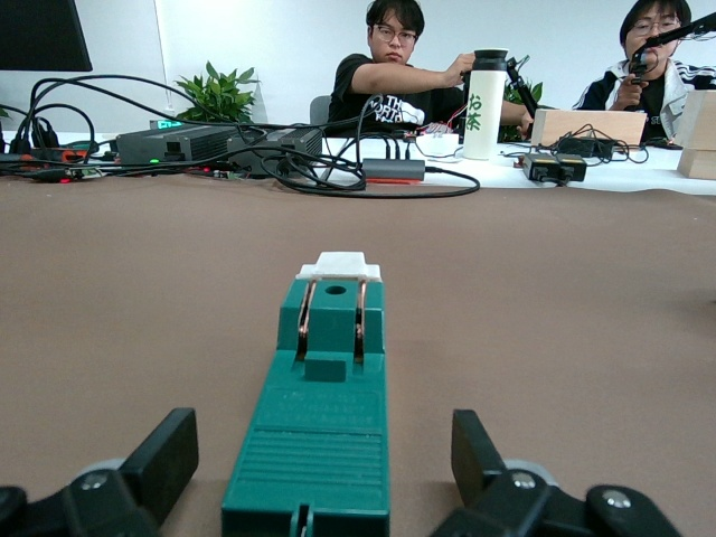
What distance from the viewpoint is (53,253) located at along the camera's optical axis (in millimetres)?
348

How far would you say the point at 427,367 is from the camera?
0.216 meters

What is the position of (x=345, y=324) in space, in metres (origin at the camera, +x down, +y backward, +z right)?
(0.020, -0.167, -0.006)

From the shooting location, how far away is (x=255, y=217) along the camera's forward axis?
0.453 m

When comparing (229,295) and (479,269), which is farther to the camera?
(479,269)

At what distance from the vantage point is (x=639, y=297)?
29.4cm

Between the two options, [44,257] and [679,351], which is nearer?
[679,351]

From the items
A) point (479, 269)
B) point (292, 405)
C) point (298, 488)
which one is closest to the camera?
point (298, 488)

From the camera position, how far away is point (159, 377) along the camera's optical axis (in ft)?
0.671

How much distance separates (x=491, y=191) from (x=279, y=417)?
51.8 centimetres

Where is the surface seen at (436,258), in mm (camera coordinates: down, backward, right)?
(-12, -354, 62)

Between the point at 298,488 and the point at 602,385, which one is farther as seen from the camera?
the point at 602,385

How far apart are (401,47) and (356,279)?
1659mm

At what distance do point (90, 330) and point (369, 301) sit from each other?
0.170m

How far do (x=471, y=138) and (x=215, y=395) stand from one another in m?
0.854

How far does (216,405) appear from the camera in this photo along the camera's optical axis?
18.8 centimetres

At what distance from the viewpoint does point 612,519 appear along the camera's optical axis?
9.1 cm

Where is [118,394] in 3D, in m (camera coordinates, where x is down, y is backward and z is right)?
(0.054, -0.193, -0.109)

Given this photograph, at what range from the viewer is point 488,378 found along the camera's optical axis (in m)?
0.209

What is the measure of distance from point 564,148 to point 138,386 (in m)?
1.044

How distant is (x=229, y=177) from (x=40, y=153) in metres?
0.319

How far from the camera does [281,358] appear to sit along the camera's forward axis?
0.165m

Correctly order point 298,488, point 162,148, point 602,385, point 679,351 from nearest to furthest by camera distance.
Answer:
point 298,488 → point 602,385 → point 679,351 → point 162,148
